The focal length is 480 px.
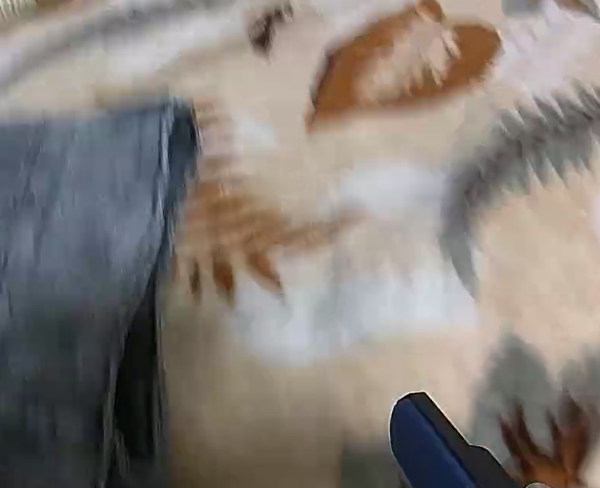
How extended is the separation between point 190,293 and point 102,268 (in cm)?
5.5

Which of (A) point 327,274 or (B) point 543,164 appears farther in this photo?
(B) point 543,164

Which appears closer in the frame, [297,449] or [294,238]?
[297,449]

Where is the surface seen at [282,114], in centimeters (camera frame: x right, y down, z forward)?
(-0.9, -7.6, 27.4)

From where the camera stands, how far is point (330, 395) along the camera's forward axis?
0.586 feet

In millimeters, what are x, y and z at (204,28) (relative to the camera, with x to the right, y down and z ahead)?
(-64, -160, 323)

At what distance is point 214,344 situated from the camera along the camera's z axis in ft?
0.65

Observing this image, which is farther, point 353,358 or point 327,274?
point 327,274

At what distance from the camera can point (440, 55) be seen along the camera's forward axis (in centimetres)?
30.3

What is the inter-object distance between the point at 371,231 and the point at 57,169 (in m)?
0.14

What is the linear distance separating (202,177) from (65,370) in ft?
0.45

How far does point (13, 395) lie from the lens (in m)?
0.14

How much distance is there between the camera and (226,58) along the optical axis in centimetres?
30.3

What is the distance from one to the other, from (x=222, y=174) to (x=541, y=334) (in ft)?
0.59

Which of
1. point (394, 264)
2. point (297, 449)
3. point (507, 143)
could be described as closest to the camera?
point (297, 449)

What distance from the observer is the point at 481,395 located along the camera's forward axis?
183mm

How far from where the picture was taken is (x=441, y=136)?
263 millimetres

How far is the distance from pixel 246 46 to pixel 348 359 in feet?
0.74

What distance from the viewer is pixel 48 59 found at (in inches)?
12.68

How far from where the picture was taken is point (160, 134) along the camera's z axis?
197 millimetres

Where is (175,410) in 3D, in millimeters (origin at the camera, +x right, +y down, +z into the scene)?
(-49, 68, 181)

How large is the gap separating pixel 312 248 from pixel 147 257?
8.3cm

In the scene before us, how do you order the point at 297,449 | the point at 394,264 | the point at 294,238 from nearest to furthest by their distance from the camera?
1. the point at 297,449
2. the point at 394,264
3. the point at 294,238
